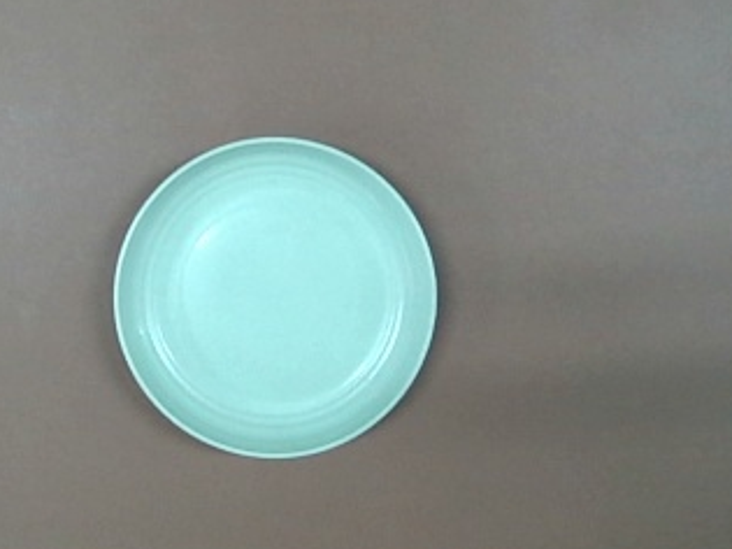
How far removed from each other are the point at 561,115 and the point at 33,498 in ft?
1.39

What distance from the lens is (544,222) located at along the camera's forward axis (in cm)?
59.8

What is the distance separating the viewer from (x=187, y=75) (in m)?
0.56

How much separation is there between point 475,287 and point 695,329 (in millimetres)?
147

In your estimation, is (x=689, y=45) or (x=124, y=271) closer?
(x=124, y=271)

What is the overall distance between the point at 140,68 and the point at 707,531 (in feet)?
1.57

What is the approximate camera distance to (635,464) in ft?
2.02

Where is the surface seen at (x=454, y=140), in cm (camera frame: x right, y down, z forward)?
(5.5, -8.6, 58.7)

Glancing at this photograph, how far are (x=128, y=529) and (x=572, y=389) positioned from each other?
305 mm

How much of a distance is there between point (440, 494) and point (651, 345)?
16.8 cm

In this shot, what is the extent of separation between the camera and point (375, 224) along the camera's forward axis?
576mm

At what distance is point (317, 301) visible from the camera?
1.902 ft

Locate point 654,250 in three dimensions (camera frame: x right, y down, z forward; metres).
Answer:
(0.184, -0.016, 0.607)

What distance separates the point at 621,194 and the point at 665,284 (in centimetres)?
6.6

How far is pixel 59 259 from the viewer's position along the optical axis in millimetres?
563

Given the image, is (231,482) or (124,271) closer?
(124,271)

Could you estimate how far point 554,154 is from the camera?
595 mm

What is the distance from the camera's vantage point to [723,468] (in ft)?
2.05

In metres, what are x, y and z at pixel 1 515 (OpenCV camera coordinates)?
(-0.241, 0.159, 0.572)

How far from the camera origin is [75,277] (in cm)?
56.6
